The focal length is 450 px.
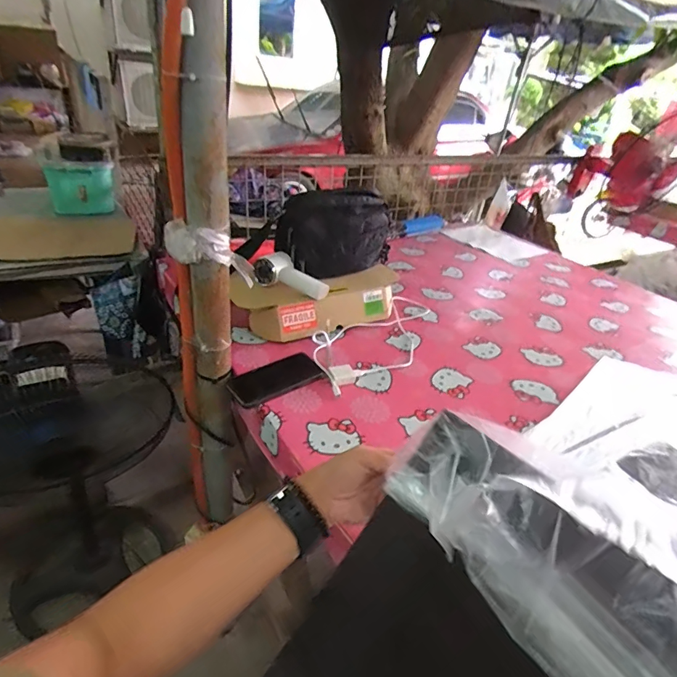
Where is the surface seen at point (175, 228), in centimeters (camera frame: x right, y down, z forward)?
(-22.7, -15.3, 62.4)

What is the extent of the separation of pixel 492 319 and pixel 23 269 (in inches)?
51.80

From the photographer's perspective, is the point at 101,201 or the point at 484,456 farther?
the point at 101,201

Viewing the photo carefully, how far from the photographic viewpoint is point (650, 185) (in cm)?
182.2

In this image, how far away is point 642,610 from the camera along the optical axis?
28.0cm

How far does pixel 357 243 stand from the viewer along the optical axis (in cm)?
97.7

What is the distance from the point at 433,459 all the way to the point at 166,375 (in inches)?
45.45

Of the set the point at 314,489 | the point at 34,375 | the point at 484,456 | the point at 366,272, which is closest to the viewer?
the point at 484,456

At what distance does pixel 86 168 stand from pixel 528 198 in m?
1.713

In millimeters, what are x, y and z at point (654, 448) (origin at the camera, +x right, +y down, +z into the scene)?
(448, 156, 637)

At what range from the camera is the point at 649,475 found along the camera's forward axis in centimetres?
60.8

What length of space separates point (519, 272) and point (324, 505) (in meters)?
1.152

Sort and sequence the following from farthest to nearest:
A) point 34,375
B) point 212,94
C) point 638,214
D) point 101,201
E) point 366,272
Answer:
point 638,214 → point 101,201 → point 366,272 → point 34,375 → point 212,94

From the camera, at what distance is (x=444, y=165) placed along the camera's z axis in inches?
64.51

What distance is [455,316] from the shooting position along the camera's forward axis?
106.1 centimetres

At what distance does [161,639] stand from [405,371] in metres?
0.592

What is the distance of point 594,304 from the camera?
118.8cm

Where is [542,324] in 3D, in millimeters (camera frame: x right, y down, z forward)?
(480, -33, 1058)

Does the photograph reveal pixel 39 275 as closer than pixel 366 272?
No

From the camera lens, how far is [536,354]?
3.078 feet

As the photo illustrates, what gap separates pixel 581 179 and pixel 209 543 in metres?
2.097

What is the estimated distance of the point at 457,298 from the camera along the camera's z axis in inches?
44.92

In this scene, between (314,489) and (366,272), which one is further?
(366,272)
